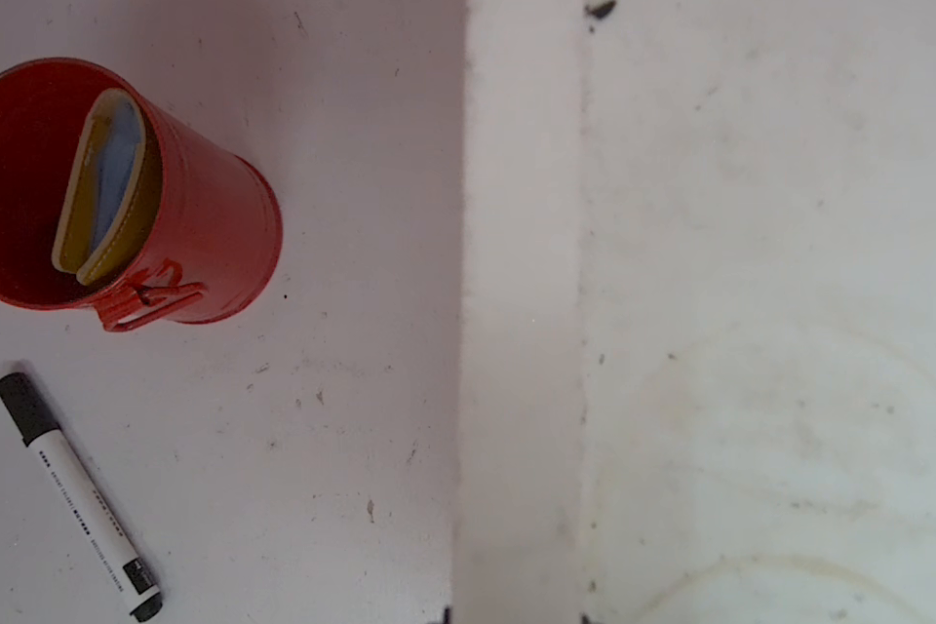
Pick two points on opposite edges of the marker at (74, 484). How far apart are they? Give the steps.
Real size ≈ 14.7 cm
Edge pixels: (8, 375), (153, 615)
Apparent size = √((153 - 8)² + (615 - 375)²) = 280 px
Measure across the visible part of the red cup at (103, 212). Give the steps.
Real size ≈ 8.8 cm
Edge pixels: (39, 309), (169, 115)
Apparent size = √((169 - 39)² + (309 - 115)²) = 234 px
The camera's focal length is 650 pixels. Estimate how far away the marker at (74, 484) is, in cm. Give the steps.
Depth = focal length · real size / apparent size = 650 · 14.7 / 280 = 34.1 cm
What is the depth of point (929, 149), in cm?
10.6
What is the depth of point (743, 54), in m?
0.107
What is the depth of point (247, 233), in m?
0.325
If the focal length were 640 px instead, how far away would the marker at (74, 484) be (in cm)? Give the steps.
Depth = focal length · real size / apparent size = 640 · 14.7 / 280 = 33.6 cm
